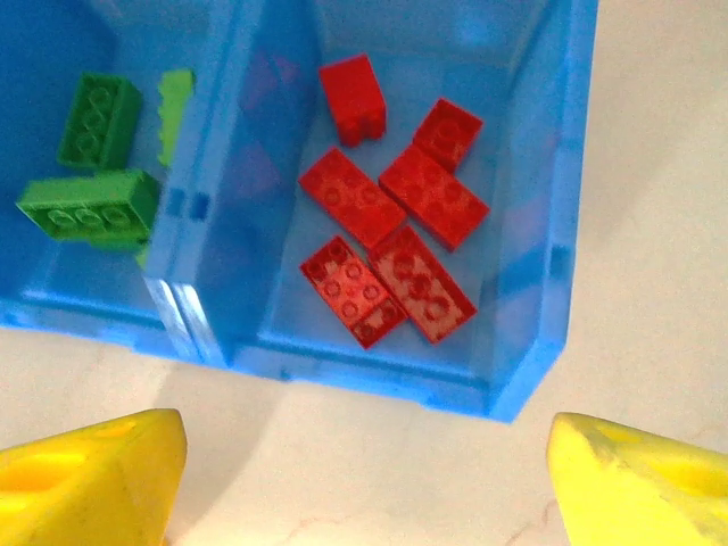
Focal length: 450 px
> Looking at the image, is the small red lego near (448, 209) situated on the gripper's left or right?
right
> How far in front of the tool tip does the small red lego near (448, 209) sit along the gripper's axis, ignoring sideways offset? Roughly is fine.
around 18 cm
